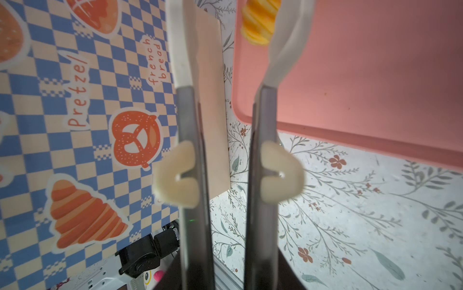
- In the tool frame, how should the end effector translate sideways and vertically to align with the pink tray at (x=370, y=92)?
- 0.126 metres right, 0.059 metres up
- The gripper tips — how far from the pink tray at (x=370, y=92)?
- 0.161 metres
